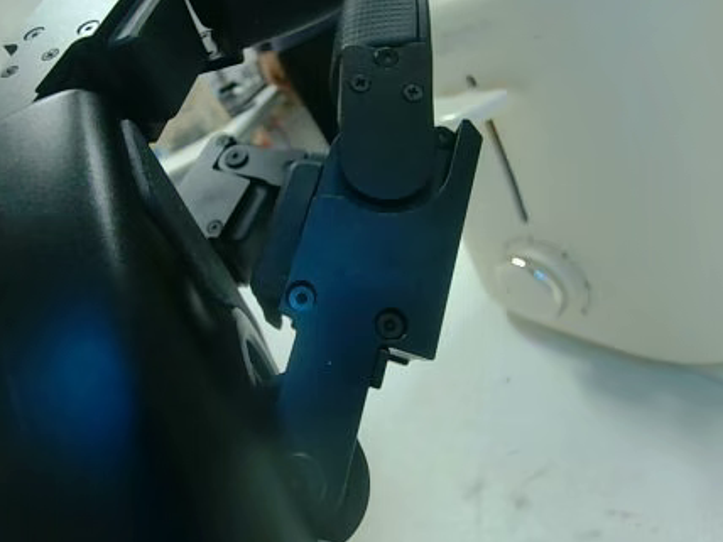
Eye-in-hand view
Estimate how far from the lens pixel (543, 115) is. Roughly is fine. 7 inches
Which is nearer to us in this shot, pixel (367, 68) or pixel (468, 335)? pixel (367, 68)
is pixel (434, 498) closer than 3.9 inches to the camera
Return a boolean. false
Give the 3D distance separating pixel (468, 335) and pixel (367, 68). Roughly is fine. 10 inches
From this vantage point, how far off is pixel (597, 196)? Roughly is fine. 7 inches
